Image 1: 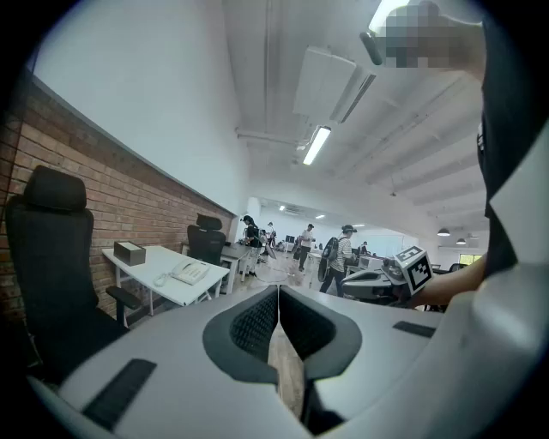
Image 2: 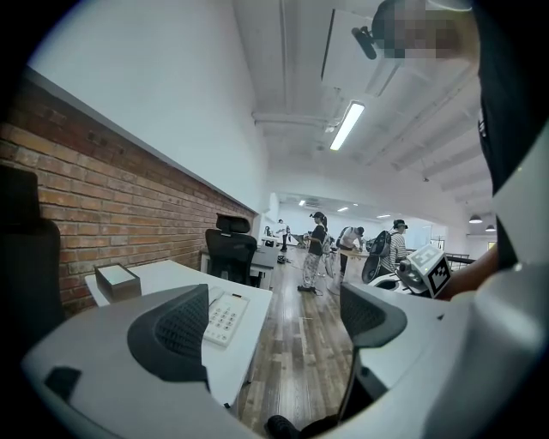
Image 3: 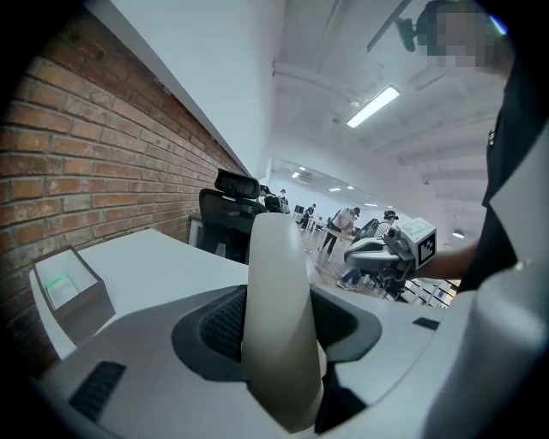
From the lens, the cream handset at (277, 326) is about 0.07m away.
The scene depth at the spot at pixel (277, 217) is 0.13m.
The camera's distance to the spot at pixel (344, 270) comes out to 2.87m.
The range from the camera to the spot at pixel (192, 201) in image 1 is 1.62m.
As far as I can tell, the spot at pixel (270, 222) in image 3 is 0.12m from the camera.
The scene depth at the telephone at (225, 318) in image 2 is 0.36m.
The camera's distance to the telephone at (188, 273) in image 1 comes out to 0.65m.
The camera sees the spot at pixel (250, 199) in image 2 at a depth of 2.41m.
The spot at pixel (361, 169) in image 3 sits 3.13m from the camera.
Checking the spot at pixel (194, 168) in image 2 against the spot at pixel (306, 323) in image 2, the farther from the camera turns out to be the spot at pixel (306, 323) in image 2.
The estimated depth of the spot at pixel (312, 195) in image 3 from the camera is 5.15m.
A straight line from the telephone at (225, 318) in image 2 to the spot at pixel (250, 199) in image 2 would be 2.21m long.
